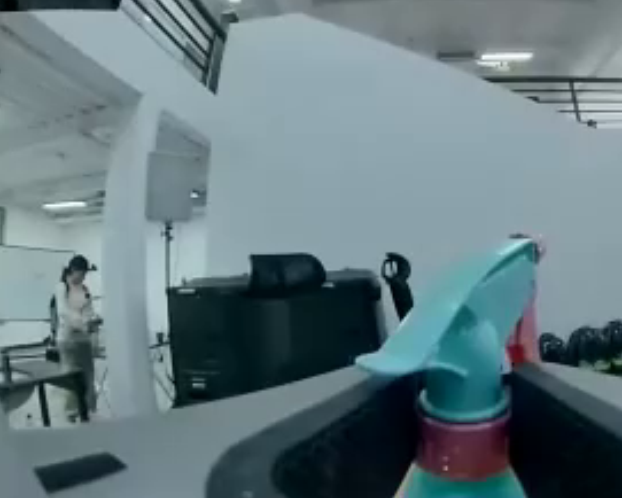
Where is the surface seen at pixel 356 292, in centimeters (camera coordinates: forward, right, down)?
(206.0, 25.8, 25.7)

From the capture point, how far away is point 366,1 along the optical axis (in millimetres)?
4902

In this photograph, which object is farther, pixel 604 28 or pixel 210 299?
pixel 604 28

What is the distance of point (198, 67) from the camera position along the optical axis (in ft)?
10.89

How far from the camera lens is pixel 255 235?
299.5 cm

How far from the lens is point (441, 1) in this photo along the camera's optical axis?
4482mm

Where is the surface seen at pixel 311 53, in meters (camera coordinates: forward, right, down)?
(2.976, -0.100, -1.753)

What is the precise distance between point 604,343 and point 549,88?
3.59 meters

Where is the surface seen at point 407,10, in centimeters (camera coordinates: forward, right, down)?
(490.2, 133.5, -402.4)

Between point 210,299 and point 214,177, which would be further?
point 214,177

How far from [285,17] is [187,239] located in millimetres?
3050

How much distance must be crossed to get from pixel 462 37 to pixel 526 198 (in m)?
4.66

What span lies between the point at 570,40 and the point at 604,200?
4649mm

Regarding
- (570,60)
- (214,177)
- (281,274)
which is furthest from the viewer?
(570,60)

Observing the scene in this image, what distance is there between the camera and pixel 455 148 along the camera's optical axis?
250.7 cm

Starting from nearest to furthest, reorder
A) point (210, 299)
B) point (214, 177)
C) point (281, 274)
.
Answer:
point (281, 274) → point (210, 299) → point (214, 177)

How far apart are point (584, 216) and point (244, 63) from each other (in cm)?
339.5

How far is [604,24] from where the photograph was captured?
3.63 meters

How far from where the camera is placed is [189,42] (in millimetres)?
3206

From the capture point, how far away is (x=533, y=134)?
231.3 centimetres

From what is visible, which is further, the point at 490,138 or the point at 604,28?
the point at 604,28

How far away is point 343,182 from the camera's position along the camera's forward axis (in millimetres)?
2773

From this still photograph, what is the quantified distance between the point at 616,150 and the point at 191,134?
3832mm
